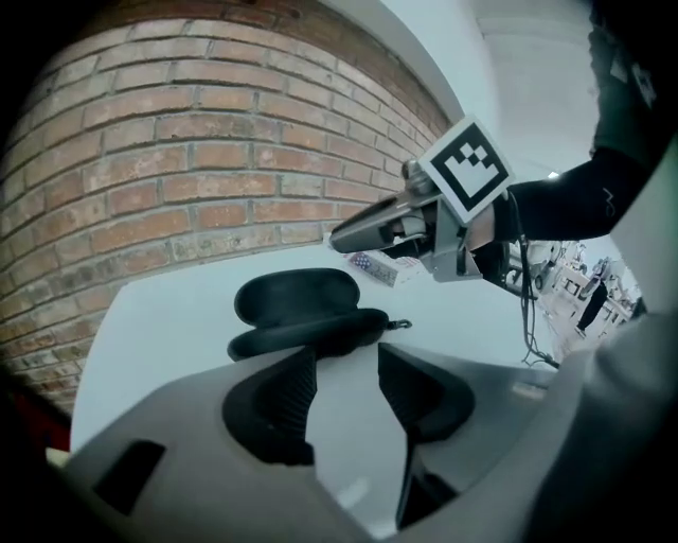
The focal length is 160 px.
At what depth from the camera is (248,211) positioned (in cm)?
30.8

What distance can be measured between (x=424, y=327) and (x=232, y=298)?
0.958ft

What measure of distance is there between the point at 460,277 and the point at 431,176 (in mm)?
108

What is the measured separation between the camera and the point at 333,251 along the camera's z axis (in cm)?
42.1

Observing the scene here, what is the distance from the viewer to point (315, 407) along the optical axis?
11.0 cm

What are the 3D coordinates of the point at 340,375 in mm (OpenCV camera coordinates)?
(-3, 105, 140)

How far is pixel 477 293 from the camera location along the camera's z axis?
0.31m

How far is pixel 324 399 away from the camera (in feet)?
0.39

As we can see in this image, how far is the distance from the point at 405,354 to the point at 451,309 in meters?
0.25

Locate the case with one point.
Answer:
(301,313)

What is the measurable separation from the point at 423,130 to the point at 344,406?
0.93 meters

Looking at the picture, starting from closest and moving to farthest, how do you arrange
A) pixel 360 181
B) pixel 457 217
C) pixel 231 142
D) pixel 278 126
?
pixel 457 217, pixel 231 142, pixel 278 126, pixel 360 181

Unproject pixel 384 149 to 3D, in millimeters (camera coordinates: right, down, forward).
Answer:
(140, -411, 464)

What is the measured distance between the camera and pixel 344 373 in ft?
0.47

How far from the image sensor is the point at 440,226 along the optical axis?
121mm

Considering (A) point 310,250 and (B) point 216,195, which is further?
(A) point 310,250

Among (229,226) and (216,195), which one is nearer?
(216,195)

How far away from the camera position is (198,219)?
0.808ft
